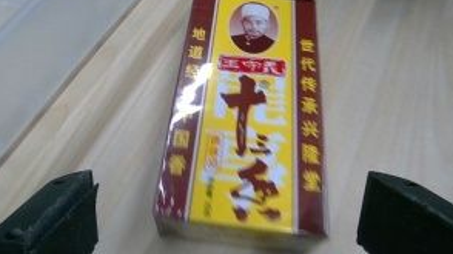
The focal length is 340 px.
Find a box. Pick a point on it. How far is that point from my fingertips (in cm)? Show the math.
Where the fingertips would meet: at (227, 190), depth ≈ 11.4 cm
Box: at (241, 194), depth ≈ 11.4 cm
Forward = object depth − fingertip depth = 11.4 − 11.4 = 0.0 cm
Right of the fingertips ≈ 0.5 cm
Down from the fingertips ≈ 0.2 cm
Total distance = √(forward² + right² + down²) = √(0.0² + 0.5² + 0.2²) = 0.5 cm
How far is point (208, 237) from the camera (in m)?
0.127
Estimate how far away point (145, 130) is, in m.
0.154
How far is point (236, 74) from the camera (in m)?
0.136
